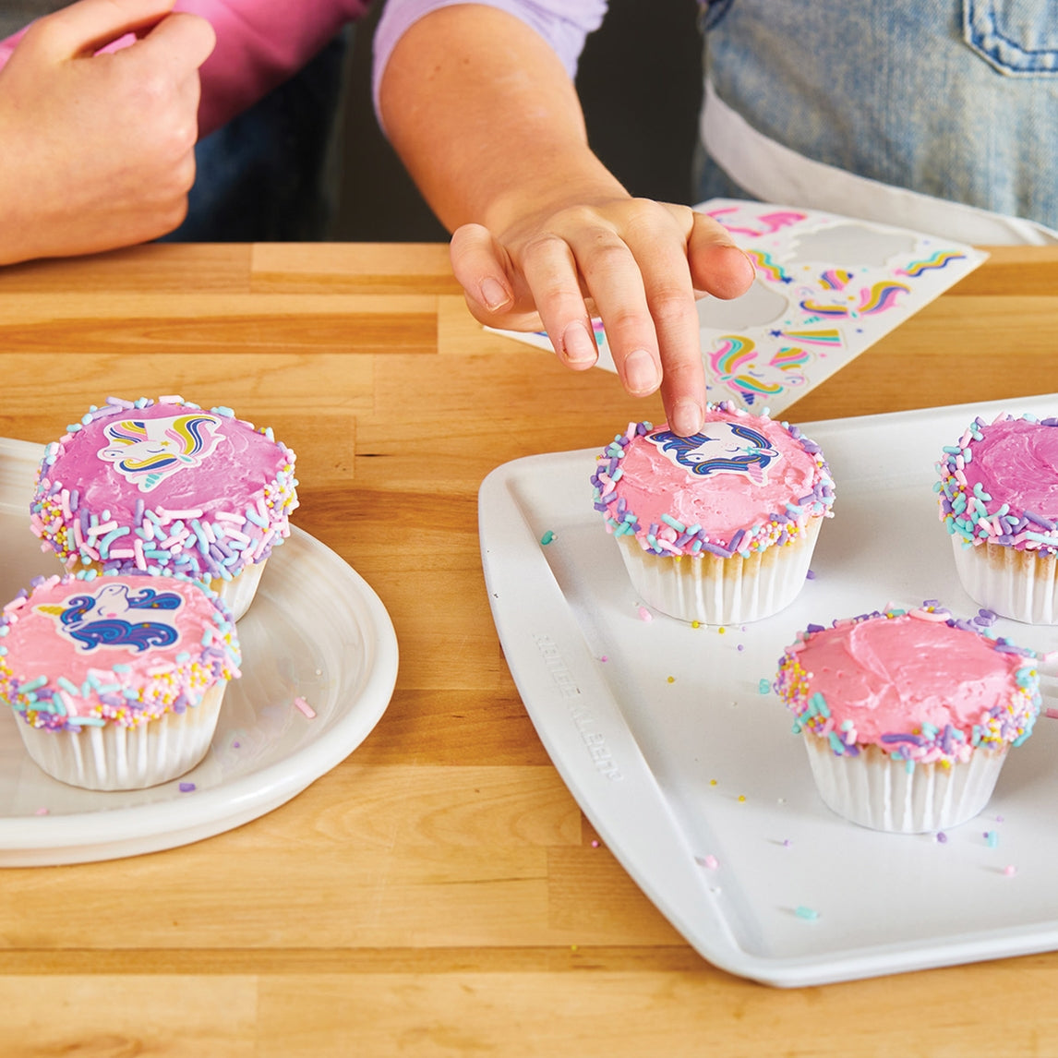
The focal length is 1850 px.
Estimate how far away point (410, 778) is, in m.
0.518
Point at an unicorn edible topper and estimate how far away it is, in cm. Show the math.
Pixel: (117, 618)
Opposite edges: (37, 608), (175, 618)
Size in the image = sqrt((175 - 37)**2 + (618 - 608)**2) = 138 px
True size ~ 3.9 cm
Distance = focal length * true size / size in the image = 1850 * 3.9 / 138 = 52.3 cm
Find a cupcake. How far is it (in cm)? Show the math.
Pixel: (907, 715)
Opposite edges: (785, 703), (1033, 723)
Size in the image = sqrt((1033 - 785)**2 + (723 - 703)**2) = 249 px
True size ~ 6.7 cm
Distance = focal length * true size / size in the image = 1850 * 6.7 / 249 = 49.8 cm
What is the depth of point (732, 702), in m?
0.545
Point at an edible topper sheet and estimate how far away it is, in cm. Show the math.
Pixel: (809, 301)
Opposite edges: (508, 334), (978, 250)
Size in the image = sqrt((978 - 508)**2 + (334 - 250)**2) = 477 px
True size ~ 19.5 cm
Distance = focal length * true size / size in the image = 1850 * 19.5 / 477 = 75.6 cm
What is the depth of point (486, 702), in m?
0.546
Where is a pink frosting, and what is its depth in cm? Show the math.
Pixel: (165, 490)
Opposite edges: (36, 490), (296, 494)
Size in the image = sqrt((296 - 36)**2 + (494 - 490)**2) = 260 px
True size ~ 7.9 cm
Distance = focal length * true size / size in the image = 1850 * 7.9 / 260 = 56.2 cm
